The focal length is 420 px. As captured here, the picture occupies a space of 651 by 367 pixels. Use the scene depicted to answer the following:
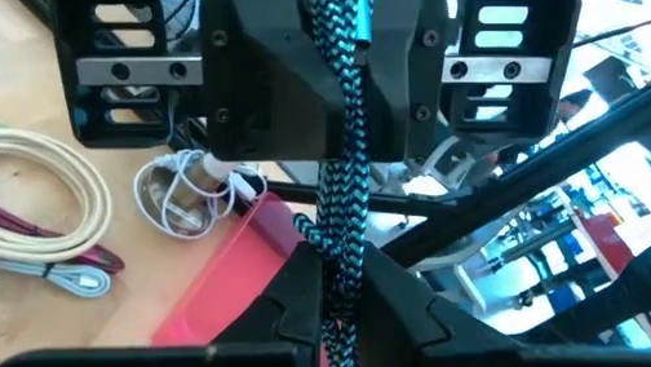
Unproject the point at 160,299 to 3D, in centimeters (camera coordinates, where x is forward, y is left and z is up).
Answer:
(41.2, 16.8, -11.7)

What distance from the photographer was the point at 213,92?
0.137 meters

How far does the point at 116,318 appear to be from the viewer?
36.6 cm

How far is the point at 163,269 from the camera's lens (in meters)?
0.435

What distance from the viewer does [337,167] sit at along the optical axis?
0.095m

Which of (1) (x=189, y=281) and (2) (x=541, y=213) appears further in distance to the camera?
(2) (x=541, y=213)

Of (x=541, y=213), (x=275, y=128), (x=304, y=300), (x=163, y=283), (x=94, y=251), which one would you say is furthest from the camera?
(x=541, y=213)

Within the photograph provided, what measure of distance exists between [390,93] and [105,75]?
10.8cm

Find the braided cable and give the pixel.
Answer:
(337,286)

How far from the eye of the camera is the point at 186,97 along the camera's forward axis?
16.0 centimetres

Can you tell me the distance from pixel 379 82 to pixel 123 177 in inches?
17.31

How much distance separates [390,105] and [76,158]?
411 millimetres

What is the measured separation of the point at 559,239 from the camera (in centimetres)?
436.8

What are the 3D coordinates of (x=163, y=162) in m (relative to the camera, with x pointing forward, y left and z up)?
(0.471, 0.188, 0.025)

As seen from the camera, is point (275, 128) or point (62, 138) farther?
point (62, 138)

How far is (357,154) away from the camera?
0.094m

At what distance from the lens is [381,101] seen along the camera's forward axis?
0.303ft

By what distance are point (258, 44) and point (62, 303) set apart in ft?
1.089
